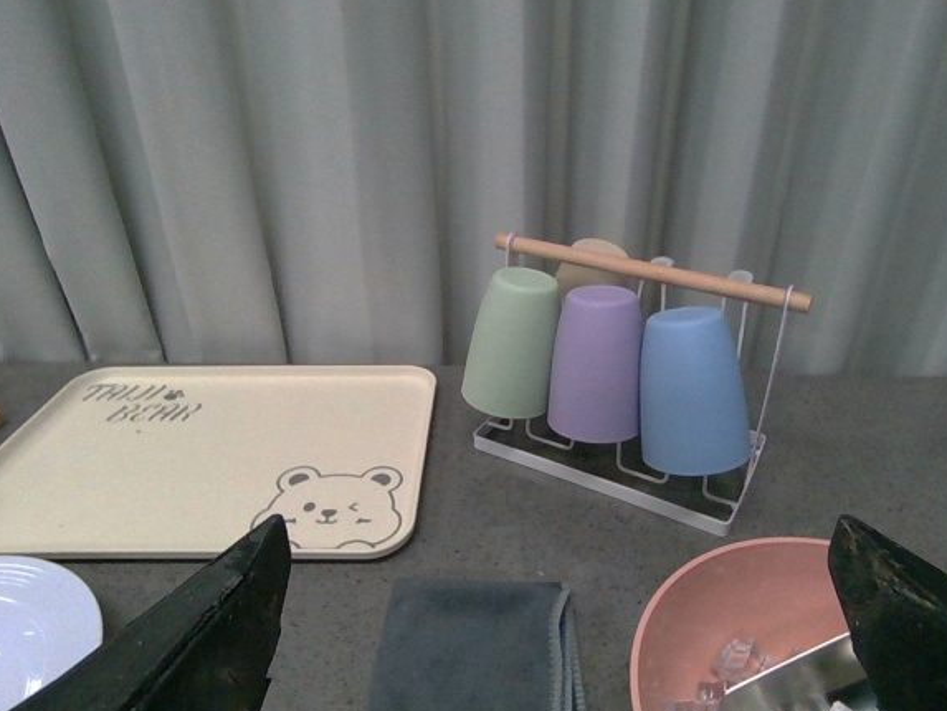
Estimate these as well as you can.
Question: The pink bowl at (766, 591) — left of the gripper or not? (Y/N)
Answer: N

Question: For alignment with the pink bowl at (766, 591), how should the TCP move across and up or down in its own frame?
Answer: right: 14.0 centimeters, down: 20.5 centimeters

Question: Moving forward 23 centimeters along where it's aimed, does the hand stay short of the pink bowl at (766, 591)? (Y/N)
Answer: N

